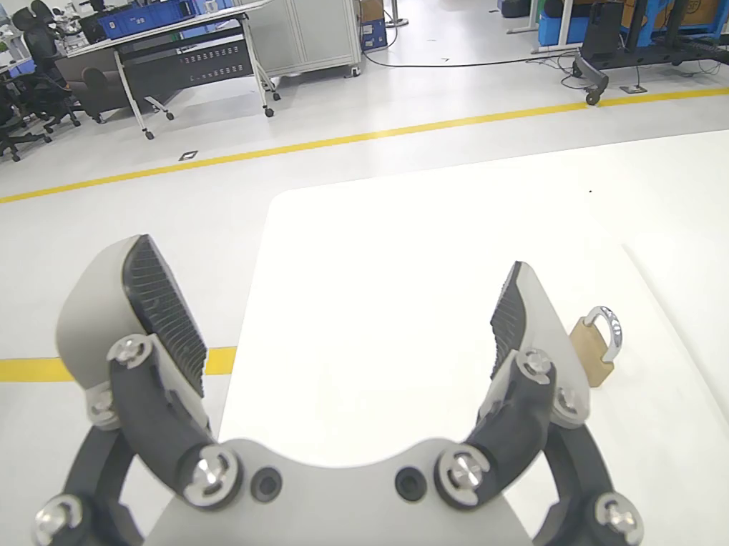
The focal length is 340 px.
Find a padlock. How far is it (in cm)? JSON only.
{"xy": [597, 354], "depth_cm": 25.0}
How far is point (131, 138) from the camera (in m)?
2.873
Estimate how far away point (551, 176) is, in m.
0.439
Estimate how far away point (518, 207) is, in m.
0.408
